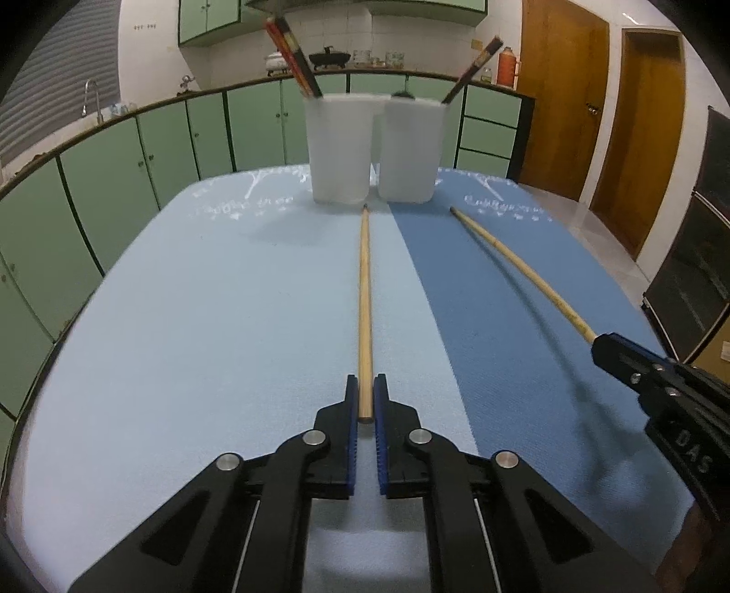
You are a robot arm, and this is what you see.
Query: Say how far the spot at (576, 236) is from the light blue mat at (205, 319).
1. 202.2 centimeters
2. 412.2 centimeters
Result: 1
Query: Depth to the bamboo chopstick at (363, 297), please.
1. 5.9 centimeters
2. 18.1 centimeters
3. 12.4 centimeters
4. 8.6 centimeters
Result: 2
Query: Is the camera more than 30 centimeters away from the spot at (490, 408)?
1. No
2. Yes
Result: 1
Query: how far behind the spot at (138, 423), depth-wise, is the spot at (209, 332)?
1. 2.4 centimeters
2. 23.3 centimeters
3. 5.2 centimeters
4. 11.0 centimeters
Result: 3
